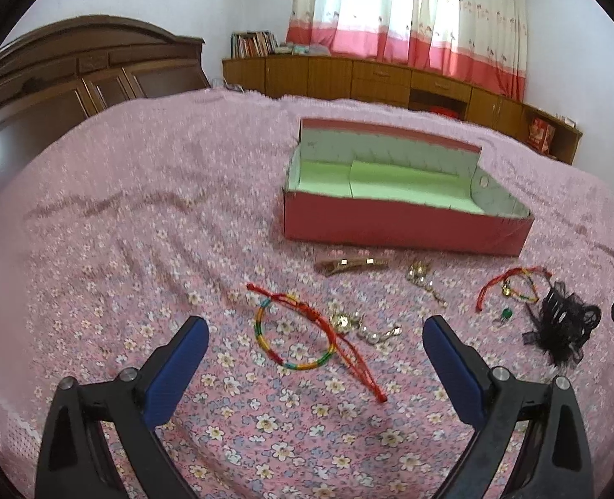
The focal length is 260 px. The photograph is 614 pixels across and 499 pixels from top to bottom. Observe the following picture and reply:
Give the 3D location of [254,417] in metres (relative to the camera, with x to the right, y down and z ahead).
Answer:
(-0.030, 0.092, 0.118)

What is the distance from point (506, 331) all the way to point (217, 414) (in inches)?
8.46

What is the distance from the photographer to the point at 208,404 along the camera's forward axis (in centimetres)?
11.9

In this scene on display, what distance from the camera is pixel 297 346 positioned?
0.157 m

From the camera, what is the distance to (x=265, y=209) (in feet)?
0.834

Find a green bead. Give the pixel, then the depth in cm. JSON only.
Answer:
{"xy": [506, 315], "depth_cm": 16.5}

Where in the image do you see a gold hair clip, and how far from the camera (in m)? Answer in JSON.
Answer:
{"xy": [353, 264], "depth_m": 0.211}

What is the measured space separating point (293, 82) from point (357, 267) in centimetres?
215.5

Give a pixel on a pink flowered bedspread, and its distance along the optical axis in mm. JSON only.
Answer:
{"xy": [150, 241], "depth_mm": 217}

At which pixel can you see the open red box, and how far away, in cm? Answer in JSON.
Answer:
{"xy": [405, 229], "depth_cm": 21.2}

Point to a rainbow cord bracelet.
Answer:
(294,338)

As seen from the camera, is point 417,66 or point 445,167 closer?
point 445,167

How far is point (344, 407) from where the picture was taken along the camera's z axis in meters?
0.123

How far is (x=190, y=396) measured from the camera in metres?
0.121

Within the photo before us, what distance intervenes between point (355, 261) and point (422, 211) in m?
0.071

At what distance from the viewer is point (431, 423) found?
0.109 m

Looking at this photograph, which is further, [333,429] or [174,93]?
[174,93]

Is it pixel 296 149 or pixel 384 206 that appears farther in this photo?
pixel 296 149

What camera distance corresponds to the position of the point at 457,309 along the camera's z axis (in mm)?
176

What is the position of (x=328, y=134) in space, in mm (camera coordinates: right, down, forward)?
(28, -152, 316)

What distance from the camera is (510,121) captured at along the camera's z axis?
5.022 ft

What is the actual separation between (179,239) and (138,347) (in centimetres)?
11.2
